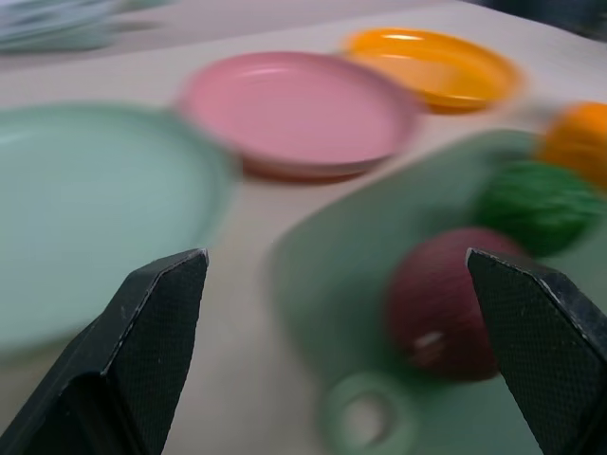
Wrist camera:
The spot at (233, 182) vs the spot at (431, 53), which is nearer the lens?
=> the spot at (233, 182)
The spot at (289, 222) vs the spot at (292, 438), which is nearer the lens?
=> the spot at (292, 438)
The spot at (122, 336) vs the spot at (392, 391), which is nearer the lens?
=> the spot at (122, 336)
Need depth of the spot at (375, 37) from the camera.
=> 464 millimetres
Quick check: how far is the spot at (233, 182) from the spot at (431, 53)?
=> 363 millimetres
